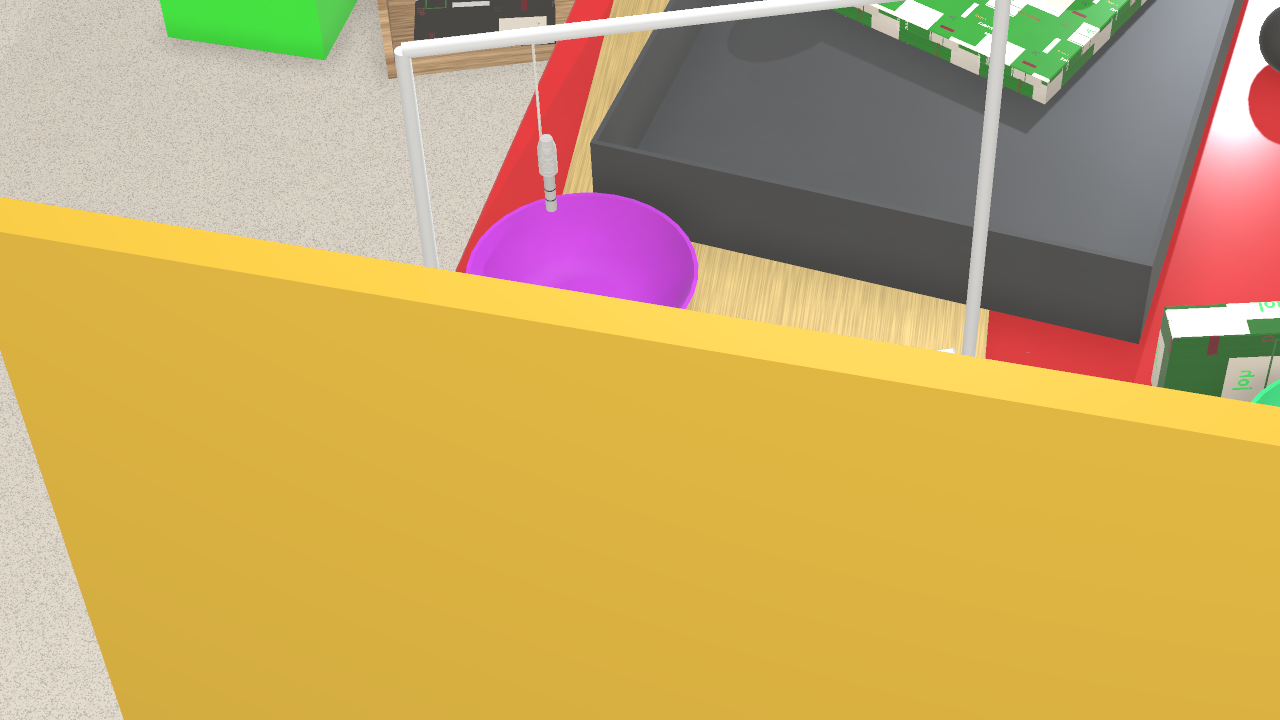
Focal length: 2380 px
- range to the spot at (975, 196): 5.7 feet
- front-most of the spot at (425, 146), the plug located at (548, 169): the plug located at (548, 169)
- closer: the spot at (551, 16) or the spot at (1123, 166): the spot at (1123, 166)
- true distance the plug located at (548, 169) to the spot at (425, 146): 6.1 feet
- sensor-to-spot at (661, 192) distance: 5.6 feet
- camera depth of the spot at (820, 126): 5.9 feet
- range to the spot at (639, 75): 5.7 feet
